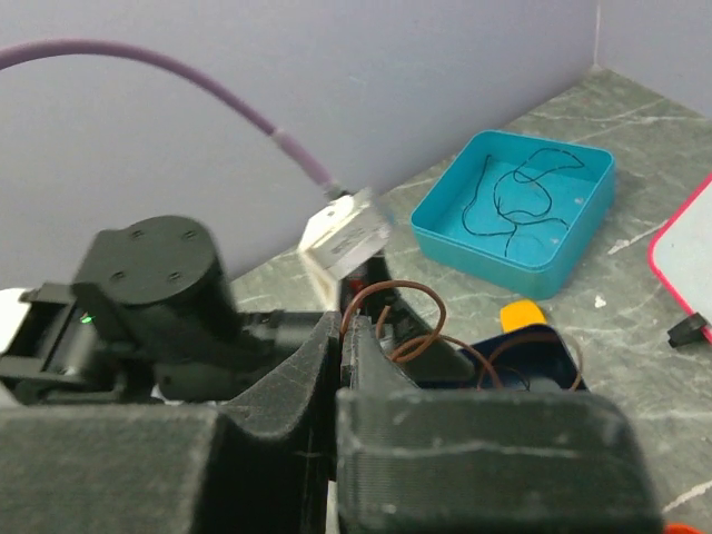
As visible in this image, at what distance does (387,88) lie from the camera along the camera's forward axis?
63.9 cm

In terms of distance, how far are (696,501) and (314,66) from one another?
1.886 ft

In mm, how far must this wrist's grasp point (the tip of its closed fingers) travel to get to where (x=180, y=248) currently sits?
123

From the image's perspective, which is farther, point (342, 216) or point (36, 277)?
point (36, 277)

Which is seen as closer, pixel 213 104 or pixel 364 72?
pixel 213 104

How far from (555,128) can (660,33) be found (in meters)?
0.164

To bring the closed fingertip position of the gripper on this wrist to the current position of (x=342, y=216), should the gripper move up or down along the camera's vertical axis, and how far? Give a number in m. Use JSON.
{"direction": "up", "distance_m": 0.044}

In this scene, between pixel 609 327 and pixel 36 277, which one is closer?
pixel 609 327

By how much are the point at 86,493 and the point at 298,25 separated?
0.596 metres

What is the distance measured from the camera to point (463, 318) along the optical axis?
54.4cm

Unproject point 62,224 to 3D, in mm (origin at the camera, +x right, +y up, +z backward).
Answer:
(-359, 52, -596)

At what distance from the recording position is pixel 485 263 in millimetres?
533

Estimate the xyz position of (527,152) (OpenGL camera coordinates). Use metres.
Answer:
(0.223, 0.148, -0.619)

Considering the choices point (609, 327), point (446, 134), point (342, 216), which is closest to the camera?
point (342, 216)

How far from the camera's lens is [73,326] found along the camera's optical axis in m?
0.261

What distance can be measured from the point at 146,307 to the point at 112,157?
42.2 cm

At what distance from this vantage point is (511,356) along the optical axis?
48.4cm

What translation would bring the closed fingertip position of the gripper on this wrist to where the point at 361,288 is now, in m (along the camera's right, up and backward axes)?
(0.005, 0.005, -0.148)

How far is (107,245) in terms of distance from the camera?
0.795ft

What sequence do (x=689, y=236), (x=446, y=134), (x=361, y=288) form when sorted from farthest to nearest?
(x=446, y=134)
(x=689, y=236)
(x=361, y=288)

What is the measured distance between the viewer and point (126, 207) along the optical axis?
61.1 cm

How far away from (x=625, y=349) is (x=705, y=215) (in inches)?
5.60

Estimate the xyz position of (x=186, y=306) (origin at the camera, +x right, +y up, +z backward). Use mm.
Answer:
(-79, -18, -227)

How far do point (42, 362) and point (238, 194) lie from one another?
1.428 ft

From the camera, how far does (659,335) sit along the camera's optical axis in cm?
45.4

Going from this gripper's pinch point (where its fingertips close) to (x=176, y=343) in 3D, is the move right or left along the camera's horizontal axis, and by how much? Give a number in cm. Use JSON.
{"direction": "left", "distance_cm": 8.7}

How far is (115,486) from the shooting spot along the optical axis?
3.0 cm
